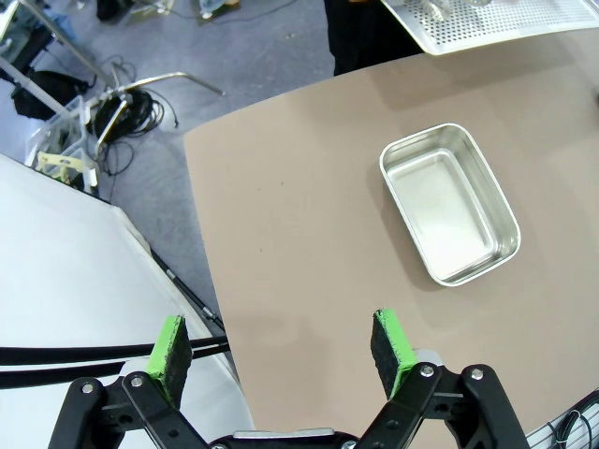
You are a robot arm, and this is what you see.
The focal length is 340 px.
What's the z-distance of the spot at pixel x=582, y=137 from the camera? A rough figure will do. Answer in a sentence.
Relative to the camera, the spot at pixel x=582, y=137 sits at a depth of 400 mm.
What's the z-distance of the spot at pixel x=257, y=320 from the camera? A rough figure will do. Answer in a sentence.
Relative to the camera, the spot at pixel x=257, y=320 sits at a depth of 424 mm.
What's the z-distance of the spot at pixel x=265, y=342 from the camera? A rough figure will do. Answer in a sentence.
Relative to the camera, the spot at pixel x=265, y=342 sits at a depth of 416 mm.
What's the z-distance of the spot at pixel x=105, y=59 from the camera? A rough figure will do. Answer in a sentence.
Relative to the camera, the spot at pixel x=105, y=59 sits at a depth of 1773 mm.
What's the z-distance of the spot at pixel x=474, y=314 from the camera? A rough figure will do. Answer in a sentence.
Relative to the camera, the spot at pixel x=474, y=314 sits at a depth of 381 mm.
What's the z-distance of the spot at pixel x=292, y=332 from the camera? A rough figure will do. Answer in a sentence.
Relative to the camera, the spot at pixel x=292, y=332 sits at a depth of 414 mm.
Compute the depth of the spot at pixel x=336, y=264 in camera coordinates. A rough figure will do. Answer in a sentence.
The spot at pixel x=336, y=264 has a depth from the camera of 425 mm.
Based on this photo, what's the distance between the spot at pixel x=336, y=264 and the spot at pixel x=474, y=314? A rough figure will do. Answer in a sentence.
The distance separating the spot at pixel x=336, y=264 and the spot at pixel x=474, y=314 is roughly 190 mm.
